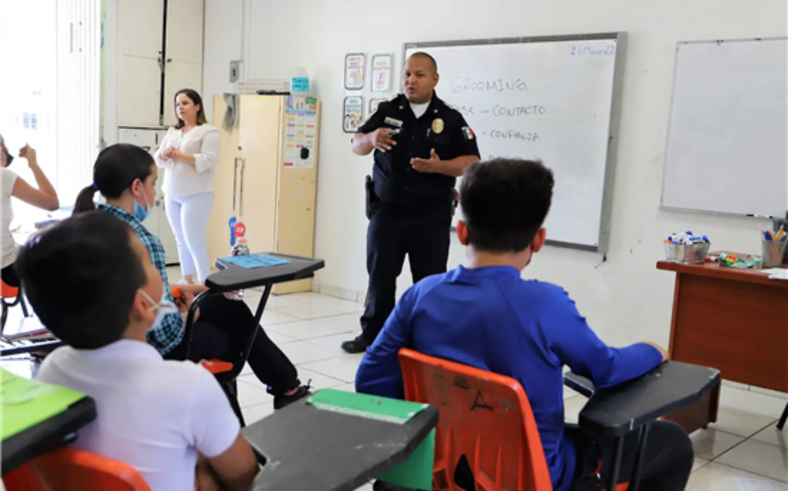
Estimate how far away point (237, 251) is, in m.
3.101
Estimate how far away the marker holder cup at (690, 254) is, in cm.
293.0
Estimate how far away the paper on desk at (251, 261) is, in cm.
215.8
